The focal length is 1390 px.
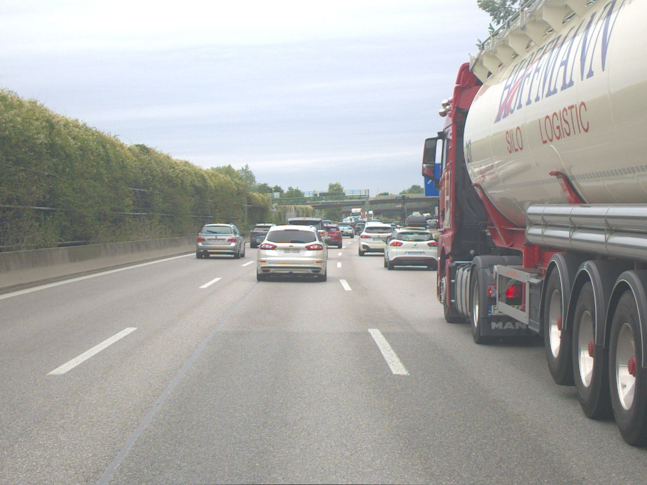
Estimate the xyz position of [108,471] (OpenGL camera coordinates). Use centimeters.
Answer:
(-131, -138, -844)

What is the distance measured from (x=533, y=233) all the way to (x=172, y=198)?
48093mm

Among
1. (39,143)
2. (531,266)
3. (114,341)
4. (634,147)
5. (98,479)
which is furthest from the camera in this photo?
(39,143)

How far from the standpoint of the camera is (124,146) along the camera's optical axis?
1997 inches

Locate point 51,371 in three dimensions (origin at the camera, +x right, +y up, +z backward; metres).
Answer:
(-2.72, -1.28, -13.87)

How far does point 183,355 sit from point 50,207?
2285 cm

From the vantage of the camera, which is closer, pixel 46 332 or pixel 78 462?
pixel 78 462

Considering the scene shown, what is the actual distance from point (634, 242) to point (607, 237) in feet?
2.49

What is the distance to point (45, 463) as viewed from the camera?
8789mm

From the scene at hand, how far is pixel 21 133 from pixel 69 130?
706 centimetres

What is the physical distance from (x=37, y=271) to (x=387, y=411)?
22832mm

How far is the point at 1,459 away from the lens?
8956 mm

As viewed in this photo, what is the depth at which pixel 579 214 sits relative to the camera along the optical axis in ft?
38.3

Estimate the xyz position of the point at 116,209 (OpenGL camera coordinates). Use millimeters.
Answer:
(-7206, 1139, -48203)

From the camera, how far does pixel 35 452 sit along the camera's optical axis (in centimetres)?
913

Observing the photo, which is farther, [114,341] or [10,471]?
[114,341]

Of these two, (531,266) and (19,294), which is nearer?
(531,266)

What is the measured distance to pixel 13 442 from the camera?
9.40 m

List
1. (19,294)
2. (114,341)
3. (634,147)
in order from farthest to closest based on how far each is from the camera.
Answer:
(19,294), (114,341), (634,147)

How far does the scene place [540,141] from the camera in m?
13.4

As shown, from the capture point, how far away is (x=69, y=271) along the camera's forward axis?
3617cm

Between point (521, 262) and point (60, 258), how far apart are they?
21.7 meters

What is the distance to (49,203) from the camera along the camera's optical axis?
123 ft
